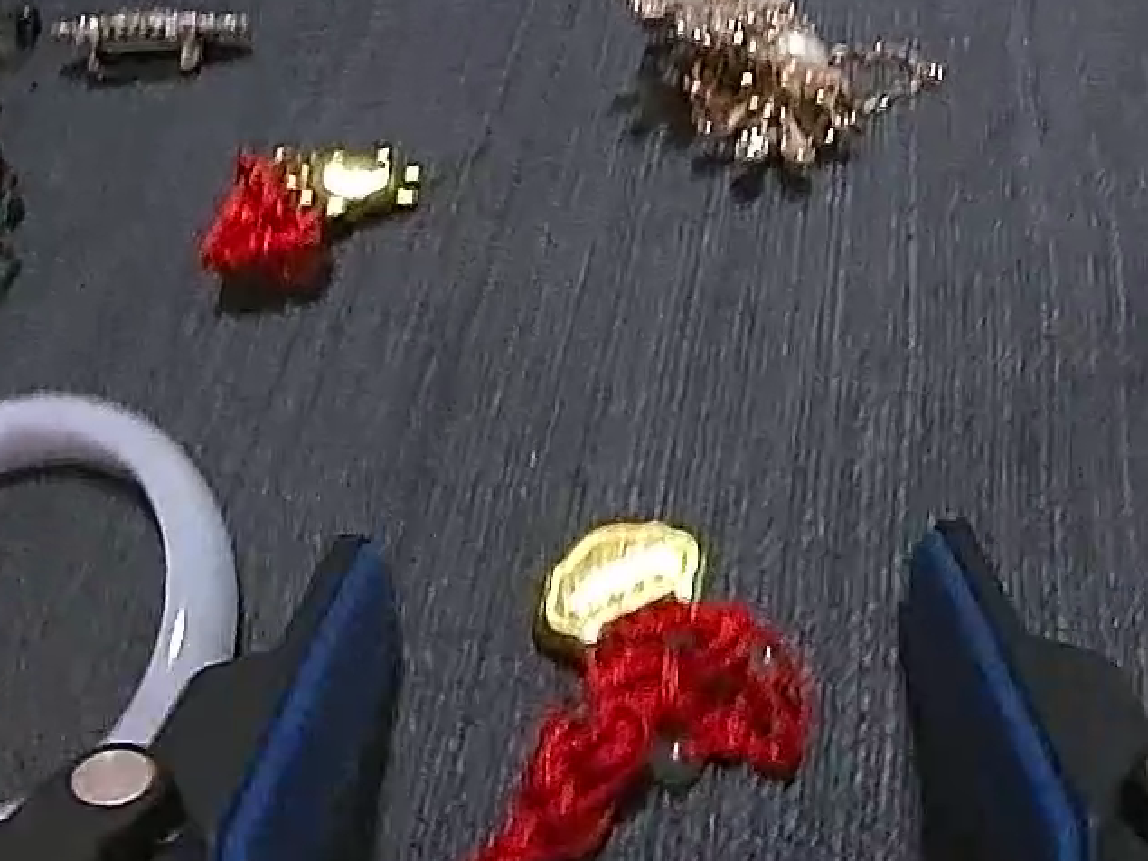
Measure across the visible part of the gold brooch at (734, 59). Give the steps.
Physical size ≈ 4.4 cm
Opposite edges: (629, 4), (864, 128)
Size in the image = √((864 - 629)² + (128 - 4)²) = 266 px
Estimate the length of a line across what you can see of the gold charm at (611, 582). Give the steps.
Physical size ≈ 2.0 cm
Opposite edges: (541, 621), (693, 538)
Size in the image = √((693 - 541)² + (621 - 538)²) = 173 px
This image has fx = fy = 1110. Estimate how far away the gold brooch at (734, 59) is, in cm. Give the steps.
Distance = focal length · physical size / size in the image = 1110 · 4.4 / 266 = 18.4 cm
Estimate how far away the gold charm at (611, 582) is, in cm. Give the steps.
Distance = focal length · physical size / size in the image = 1110 · 2.0 / 173 = 12.8 cm
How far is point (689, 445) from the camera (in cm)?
14.3
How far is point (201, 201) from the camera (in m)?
0.18
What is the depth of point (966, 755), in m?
0.10
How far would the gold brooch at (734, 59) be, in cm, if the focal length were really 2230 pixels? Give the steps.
Distance = focal length · physical size / size in the image = 2230 · 4.4 / 266 = 36.9 cm
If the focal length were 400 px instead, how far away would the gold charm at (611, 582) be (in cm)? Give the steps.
Distance = focal length · physical size / size in the image = 400 · 2.0 / 173 = 4.6 cm
